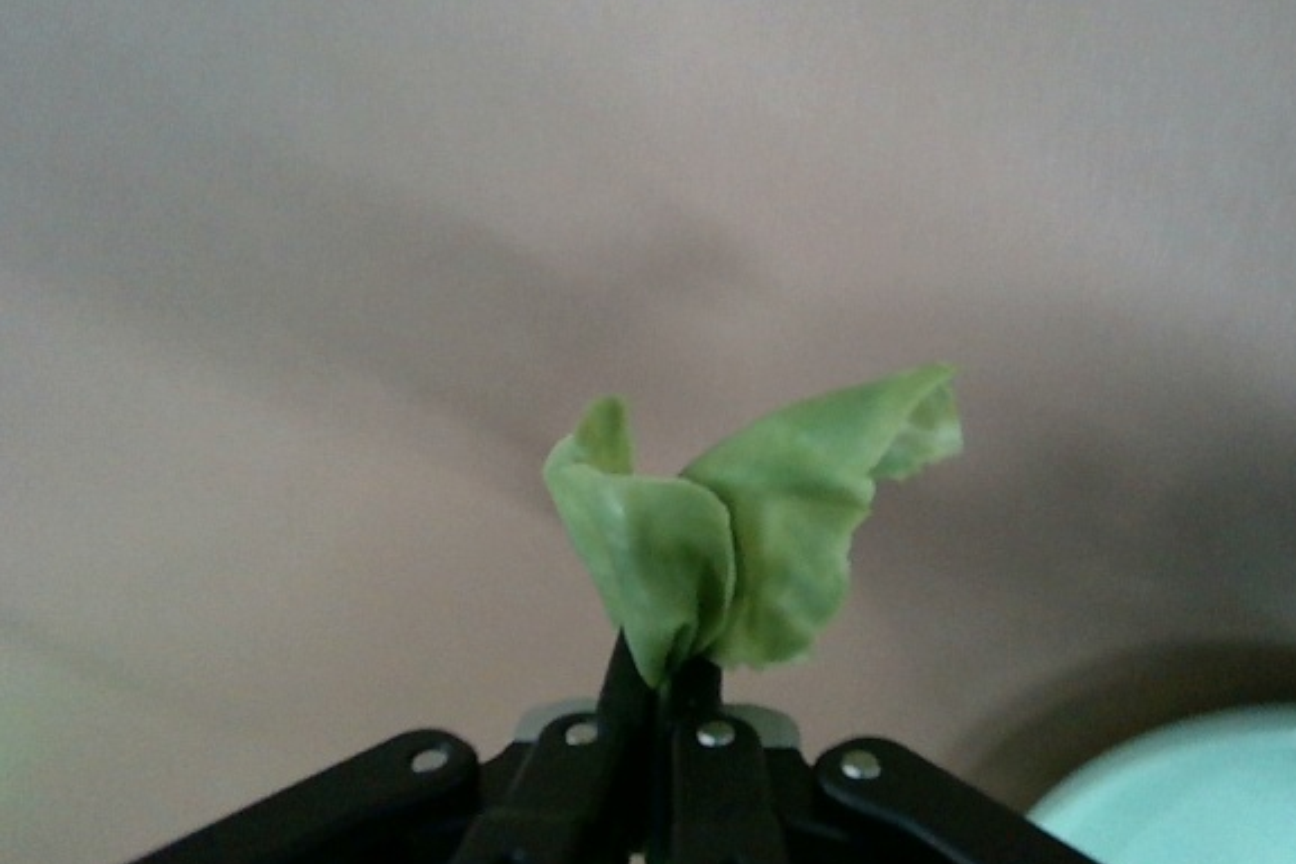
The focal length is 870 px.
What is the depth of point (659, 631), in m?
0.131
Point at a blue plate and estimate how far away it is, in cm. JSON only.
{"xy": [1285, 800], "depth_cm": 25.9}
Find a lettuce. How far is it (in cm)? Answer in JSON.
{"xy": [715, 559], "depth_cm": 13.0}
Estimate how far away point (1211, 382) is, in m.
0.234
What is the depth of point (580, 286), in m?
0.246
